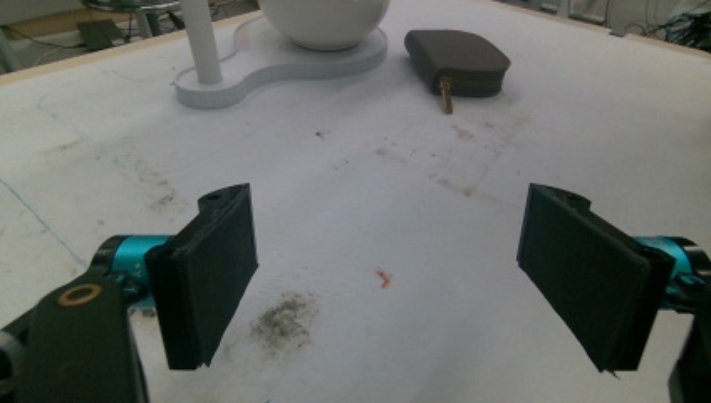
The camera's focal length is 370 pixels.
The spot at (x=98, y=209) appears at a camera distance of 21.1 centimeters.
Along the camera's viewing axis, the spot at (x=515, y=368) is 15.9 centimeters out.
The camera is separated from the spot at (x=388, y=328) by 16.9 centimeters.
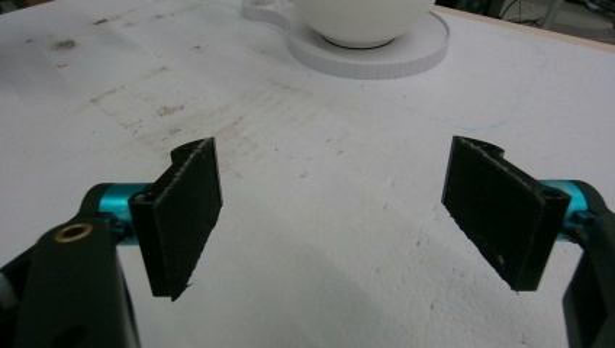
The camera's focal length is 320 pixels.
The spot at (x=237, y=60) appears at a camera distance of 31.5 centimeters.
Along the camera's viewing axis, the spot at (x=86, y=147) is 23.0 centimeters out.
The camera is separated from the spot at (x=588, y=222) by 7.5 centimeters.
